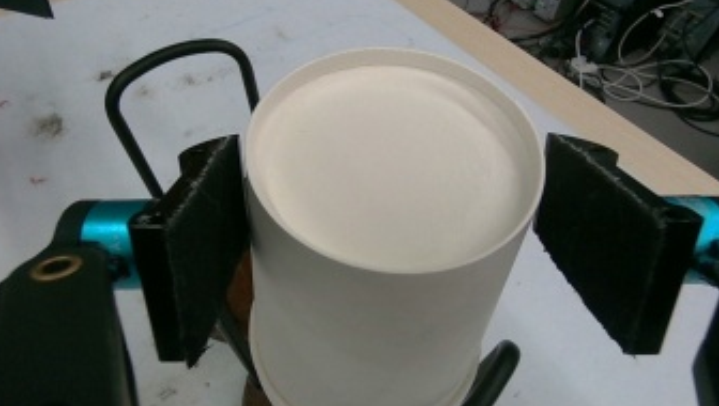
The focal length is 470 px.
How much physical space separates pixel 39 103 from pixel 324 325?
0.390 m

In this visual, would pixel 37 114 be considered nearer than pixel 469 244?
No

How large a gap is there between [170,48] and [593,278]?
19.7cm

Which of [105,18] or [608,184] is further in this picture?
[105,18]

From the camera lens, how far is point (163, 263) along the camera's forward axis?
71 mm

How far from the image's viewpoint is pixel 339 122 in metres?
0.096

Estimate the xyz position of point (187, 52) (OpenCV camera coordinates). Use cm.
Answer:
(-8.0, -7.0, 21.2)

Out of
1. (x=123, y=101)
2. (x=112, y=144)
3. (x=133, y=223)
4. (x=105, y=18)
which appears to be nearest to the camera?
(x=133, y=223)

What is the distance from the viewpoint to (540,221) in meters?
0.105

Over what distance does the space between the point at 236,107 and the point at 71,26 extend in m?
0.202

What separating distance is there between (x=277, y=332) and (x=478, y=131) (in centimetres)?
6.2

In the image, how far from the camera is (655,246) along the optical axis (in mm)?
72

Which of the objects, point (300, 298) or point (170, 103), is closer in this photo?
point (300, 298)

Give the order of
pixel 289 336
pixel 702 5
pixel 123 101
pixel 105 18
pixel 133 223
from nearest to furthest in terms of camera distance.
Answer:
pixel 133 223
pixel 289 336
pixel 123 101
pixel 105 18
pixel 702 5

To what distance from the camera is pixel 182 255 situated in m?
0.074

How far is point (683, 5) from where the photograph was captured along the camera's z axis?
1356 mm

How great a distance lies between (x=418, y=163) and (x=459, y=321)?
3.1 centimetres

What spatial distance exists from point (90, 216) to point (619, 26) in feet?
5.284

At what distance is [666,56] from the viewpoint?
1.462m

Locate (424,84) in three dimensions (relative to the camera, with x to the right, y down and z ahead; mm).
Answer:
(15, -27, 103)

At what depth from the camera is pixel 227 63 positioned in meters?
0.408

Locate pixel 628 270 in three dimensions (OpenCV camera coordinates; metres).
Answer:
(0.045, 0.011, 0.078)

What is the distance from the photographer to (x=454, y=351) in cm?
9.7
